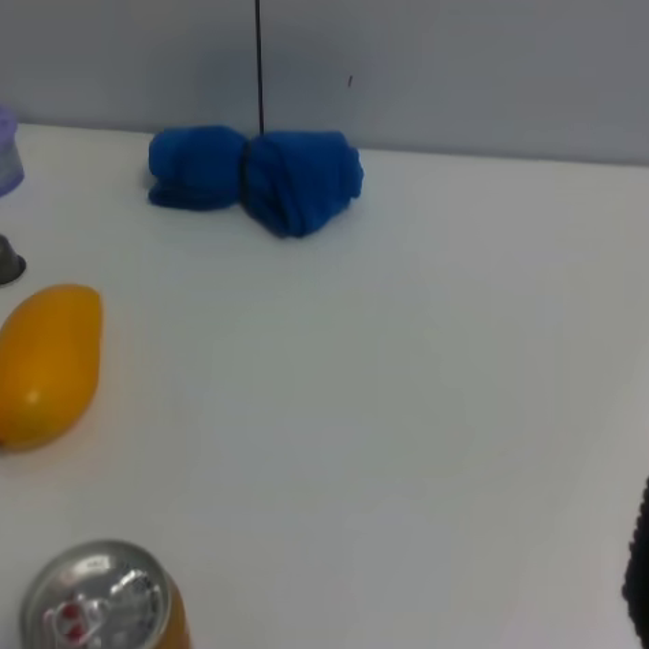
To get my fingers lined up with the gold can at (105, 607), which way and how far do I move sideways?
left 6 cm

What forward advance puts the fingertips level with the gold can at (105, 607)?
16 cm

